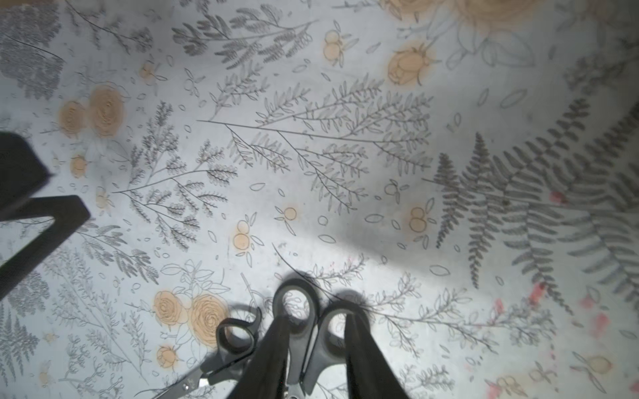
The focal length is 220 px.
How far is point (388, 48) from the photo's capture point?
12.9 centimetres

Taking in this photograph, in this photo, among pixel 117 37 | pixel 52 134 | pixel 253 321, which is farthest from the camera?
pixel 52 134

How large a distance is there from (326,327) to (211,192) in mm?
119

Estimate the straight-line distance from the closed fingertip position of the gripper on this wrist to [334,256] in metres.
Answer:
0.053

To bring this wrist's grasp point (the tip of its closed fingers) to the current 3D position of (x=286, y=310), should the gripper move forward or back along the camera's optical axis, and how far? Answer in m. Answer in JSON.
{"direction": "forward", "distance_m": 0.060}

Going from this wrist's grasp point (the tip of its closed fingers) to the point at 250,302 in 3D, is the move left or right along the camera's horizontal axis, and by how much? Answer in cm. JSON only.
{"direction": "left", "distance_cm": 4.8}

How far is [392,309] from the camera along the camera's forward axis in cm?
13.6

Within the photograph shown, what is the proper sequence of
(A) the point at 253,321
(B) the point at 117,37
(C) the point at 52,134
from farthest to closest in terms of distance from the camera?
(C) the point at 52,134 → (B) the point at 117,37 → (A) the point at 253,321

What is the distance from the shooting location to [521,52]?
0.113 metres

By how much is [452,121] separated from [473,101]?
13 millimetres

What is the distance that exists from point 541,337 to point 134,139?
0.970ft

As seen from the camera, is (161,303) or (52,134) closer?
(161,303)

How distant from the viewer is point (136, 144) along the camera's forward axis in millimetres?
181

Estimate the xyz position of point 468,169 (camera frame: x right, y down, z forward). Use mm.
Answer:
(83, -15, 122)

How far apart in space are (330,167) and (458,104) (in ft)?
0.252

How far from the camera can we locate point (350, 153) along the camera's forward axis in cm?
13.8

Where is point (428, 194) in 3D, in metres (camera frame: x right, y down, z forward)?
(0.064, -0.003, 0.128)

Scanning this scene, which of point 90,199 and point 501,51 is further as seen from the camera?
point 90,199

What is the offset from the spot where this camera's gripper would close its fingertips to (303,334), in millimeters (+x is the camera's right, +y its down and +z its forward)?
(-9, 34, 55)

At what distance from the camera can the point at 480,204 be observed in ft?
0.398

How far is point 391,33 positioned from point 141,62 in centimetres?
18.7

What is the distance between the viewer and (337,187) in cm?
14.1

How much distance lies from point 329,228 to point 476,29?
12.8cm

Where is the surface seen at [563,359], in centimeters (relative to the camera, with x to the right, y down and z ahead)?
(12.8, 7.7, 11.5)

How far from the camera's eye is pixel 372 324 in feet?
0.460

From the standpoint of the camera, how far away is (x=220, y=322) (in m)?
0.170

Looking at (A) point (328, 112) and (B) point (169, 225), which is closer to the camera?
(A) point (328, 112)
